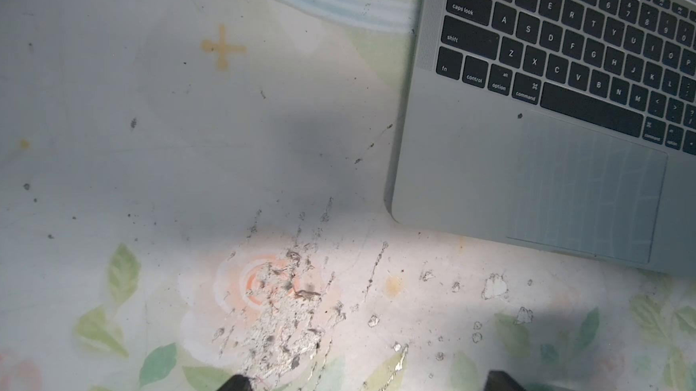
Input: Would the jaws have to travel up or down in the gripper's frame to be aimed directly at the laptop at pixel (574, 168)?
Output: up
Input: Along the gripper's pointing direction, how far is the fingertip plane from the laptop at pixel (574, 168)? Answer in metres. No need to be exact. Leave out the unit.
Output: 0.13
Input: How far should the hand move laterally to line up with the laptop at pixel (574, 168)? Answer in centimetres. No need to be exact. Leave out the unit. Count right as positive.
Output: 15
